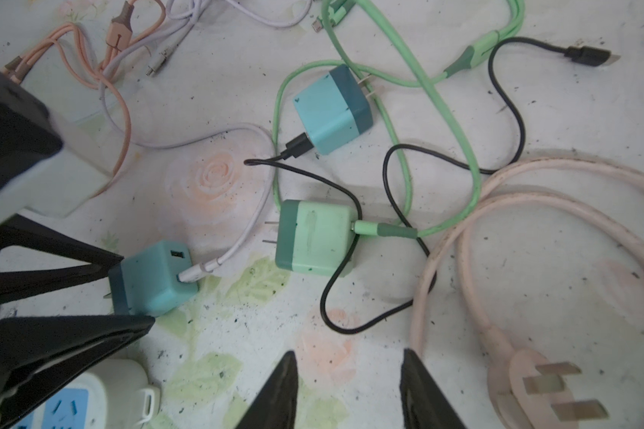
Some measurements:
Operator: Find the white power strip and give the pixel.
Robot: (x=70, y=404)
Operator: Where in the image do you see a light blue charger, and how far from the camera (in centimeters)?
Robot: (x=332, y=110), 17.0cm
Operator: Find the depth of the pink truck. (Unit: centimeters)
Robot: I can't spot any pink truck.
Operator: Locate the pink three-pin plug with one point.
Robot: (x=545, y=391)
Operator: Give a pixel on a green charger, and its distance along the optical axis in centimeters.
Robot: (x=316, y=240), 15.1cm
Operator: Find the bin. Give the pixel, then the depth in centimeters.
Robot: No bin in view, so I can't say.
